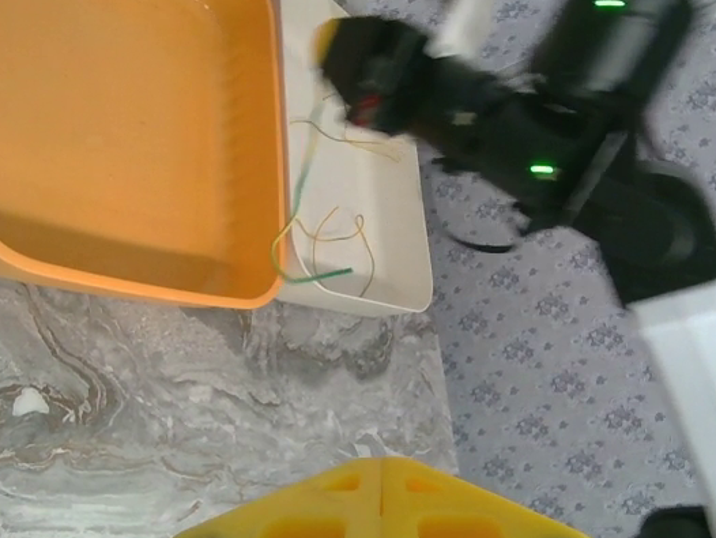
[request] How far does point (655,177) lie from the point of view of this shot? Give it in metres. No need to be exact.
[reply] 0.26 m
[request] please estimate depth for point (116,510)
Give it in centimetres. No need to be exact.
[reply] 37 cm
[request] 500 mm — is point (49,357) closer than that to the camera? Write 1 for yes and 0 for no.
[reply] 1
